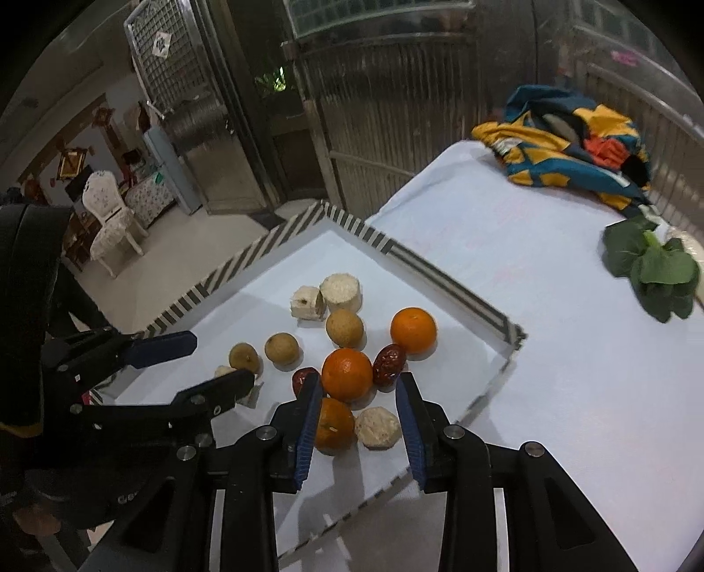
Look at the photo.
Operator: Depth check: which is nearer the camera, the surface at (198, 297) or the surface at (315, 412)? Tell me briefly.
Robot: The closer one is the surface at (315, 412).
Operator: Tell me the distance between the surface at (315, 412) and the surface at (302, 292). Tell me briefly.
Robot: I'd say 4.7 inches.
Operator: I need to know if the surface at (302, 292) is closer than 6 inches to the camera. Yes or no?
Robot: no
